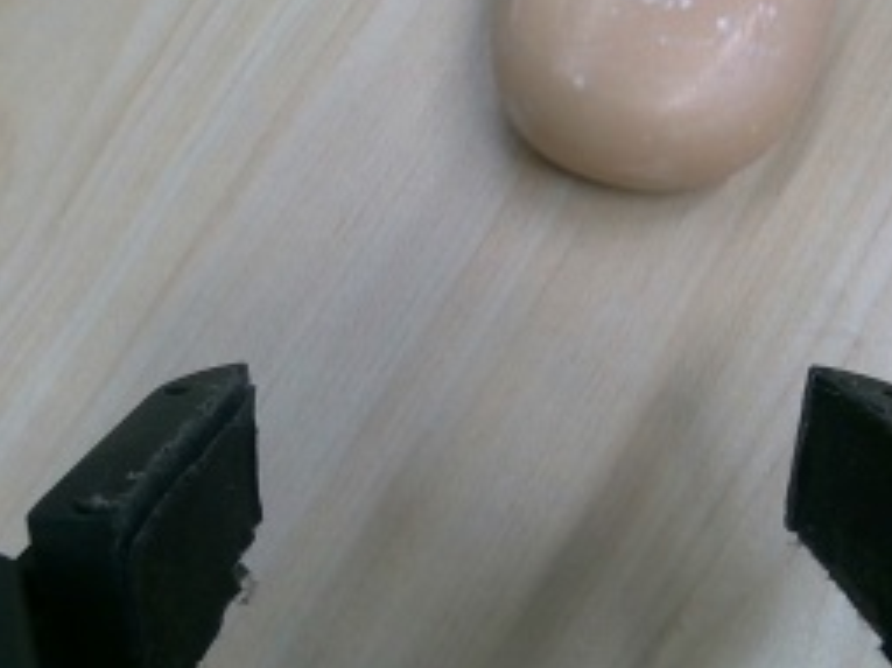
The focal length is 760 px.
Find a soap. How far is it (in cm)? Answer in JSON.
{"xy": [655, 40], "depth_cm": 11.9}
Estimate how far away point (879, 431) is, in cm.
8.0
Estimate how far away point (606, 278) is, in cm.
13.8
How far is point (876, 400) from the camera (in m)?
0.08
